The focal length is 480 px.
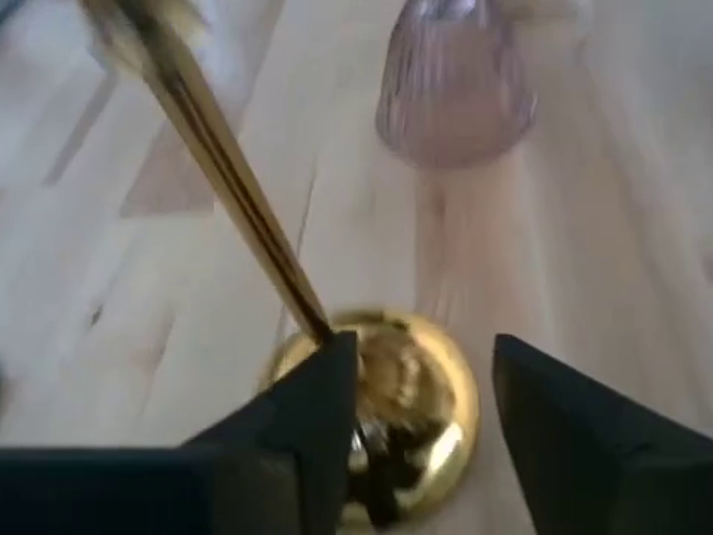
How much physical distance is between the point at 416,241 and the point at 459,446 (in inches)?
2.97

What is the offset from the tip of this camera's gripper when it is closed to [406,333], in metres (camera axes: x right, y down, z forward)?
(-0.002, -0.001, 0.028)

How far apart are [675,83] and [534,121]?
60mm

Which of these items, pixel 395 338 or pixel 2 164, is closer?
pixel 395 338

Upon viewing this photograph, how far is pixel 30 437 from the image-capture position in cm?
16.1

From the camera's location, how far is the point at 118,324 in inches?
7.11

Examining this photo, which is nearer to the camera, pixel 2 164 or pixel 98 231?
pixel 98 231

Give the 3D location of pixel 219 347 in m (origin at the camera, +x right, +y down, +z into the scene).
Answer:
(-0.046, 0.027, 0.165)

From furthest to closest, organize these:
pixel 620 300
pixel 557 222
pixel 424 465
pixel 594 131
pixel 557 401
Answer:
1. pixel 594 131
2. pixel 557 222
3. pixel 620 300
4. pixel 424 465
5. pixel 557 401

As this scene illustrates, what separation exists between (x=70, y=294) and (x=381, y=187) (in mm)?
129

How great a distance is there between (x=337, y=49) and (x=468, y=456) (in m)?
0.220

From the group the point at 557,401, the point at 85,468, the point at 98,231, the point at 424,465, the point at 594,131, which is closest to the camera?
the point at 85,468

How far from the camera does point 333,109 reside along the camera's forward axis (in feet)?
0.757

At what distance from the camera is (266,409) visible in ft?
0.228

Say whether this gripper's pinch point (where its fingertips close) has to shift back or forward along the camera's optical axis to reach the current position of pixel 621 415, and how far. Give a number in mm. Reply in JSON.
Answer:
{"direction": "back", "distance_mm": 44}

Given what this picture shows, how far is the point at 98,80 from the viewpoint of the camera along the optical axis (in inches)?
11.67

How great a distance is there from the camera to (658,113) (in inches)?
7.23

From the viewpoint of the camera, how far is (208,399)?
0.507 ft

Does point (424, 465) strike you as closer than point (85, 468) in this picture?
No

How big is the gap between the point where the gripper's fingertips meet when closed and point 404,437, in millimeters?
25

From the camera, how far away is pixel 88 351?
176 millimetres

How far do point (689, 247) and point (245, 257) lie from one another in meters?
0.153

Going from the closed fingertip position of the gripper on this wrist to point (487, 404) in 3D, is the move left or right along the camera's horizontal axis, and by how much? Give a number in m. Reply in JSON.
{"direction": "right", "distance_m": 0.021}

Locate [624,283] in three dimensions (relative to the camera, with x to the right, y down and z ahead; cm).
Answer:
(8.3, 0.5, 14.5)

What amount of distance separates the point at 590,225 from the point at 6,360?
21.5cm

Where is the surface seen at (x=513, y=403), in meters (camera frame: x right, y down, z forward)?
(0.029, 0.025, 0.088)

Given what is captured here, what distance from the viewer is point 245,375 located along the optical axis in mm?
156
